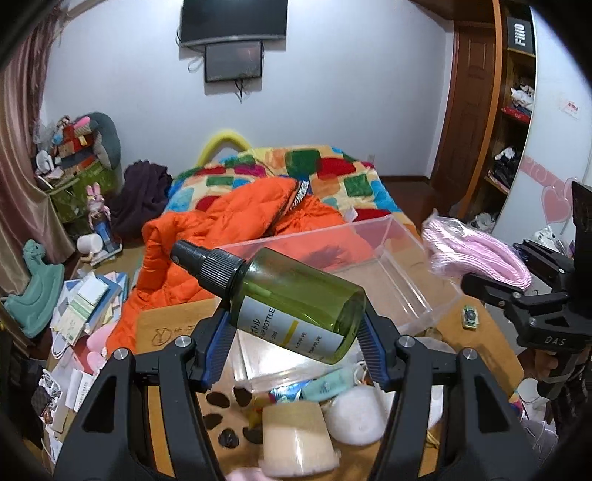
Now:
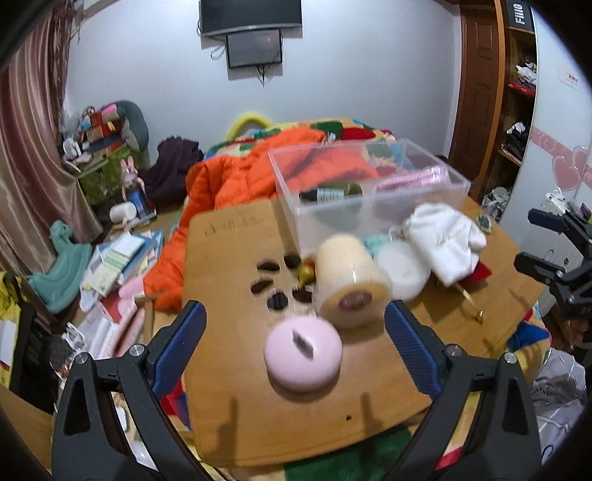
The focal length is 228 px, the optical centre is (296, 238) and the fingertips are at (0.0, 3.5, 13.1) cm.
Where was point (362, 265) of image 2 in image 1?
[308, 454]
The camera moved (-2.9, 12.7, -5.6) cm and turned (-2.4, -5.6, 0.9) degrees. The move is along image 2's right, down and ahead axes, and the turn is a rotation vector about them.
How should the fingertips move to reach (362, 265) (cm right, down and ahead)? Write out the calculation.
Match in image 1: (308, 454)
Lens distortion: too large to triangulate
Depth ≈ 16.6 cm
Right of the camera ≈ 5.0 cm
Down from the camera ≈ 2.0 cm
Offset = (right, down, depth) − fingertips = (5.0, 2.0, 16.6) − (0.0, 3.5, 13.1) = (5.0, -1.5, 3.5) cm
Between the fingers? no
